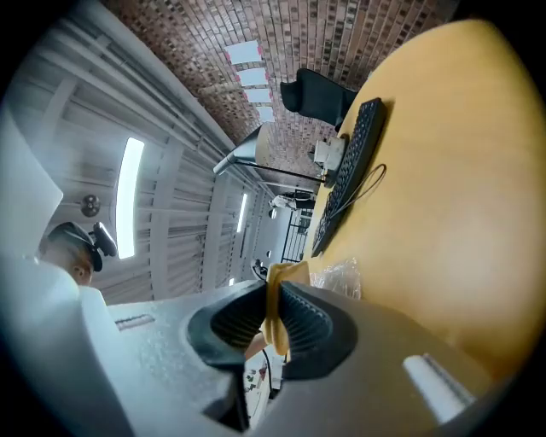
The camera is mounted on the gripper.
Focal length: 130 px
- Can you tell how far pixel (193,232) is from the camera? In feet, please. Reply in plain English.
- Roughly 9.1 ft.
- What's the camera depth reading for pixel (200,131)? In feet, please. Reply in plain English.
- It's roughly 5.8 ft from the lens.
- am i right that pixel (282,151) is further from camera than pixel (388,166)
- Yes.
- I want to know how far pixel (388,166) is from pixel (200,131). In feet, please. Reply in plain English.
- 8.5 ft or so.
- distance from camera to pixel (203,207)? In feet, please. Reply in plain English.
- I'd say 9.9 ft.
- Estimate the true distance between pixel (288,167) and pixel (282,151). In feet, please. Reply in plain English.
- It's about 2.9 ft.
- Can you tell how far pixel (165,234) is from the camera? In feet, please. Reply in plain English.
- The camera is 5.6 ft from pixel (165,234).
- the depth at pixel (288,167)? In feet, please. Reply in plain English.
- 11.4 ft.
